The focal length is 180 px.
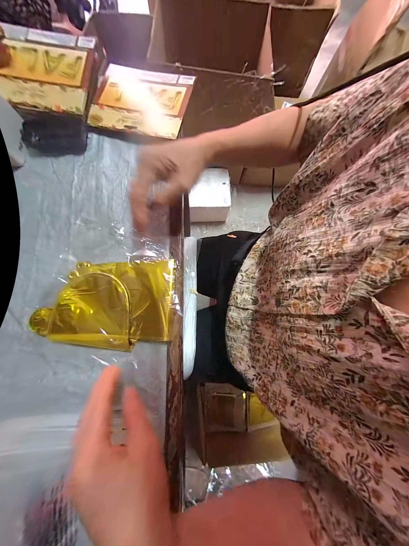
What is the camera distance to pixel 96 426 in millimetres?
182

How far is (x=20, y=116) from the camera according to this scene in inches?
13.69

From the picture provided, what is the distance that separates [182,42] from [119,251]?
1.28 meters

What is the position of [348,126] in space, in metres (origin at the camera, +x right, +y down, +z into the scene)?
(0.176, -0.179, 0.226)

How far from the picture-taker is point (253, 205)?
1.16 meters

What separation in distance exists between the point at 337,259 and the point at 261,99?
32.96 inches

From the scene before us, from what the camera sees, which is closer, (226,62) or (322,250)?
(322,250)

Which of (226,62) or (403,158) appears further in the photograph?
(226,62)

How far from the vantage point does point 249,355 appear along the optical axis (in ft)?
1.08

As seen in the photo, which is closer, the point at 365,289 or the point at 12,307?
the point at 365,289

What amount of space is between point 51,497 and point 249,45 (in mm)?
1753

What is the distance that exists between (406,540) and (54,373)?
1.328 feet

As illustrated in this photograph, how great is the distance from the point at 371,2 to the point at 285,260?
149.3 cm

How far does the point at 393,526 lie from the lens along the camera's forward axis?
0.13m

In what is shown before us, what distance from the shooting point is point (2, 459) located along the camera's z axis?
0.25 metres

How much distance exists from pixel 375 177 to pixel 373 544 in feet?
1.06

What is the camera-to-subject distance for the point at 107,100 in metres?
0.38

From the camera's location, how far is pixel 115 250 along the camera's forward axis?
0.33 m

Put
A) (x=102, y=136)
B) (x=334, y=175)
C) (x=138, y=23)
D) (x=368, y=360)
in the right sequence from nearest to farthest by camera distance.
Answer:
(x=368, y=360), (x=334, y=175), (x=102, y=136), (x=138, y=23)

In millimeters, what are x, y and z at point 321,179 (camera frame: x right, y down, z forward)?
(167, -134, 264)

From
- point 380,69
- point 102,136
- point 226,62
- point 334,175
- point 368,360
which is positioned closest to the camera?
point 368,360

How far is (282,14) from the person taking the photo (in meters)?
0.71

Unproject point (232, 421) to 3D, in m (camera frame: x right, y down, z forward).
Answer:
(0.128, 0.677, 0.841)
